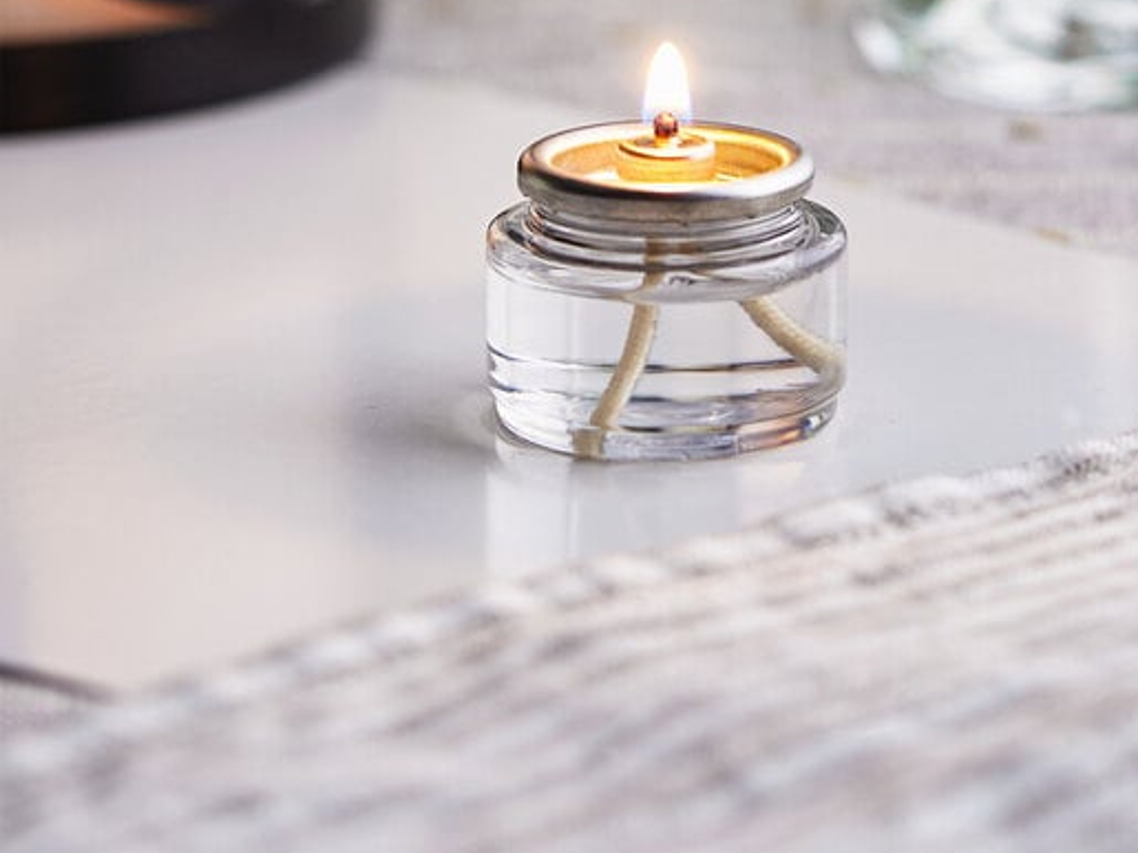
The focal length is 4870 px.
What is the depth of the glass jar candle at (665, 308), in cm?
56.7
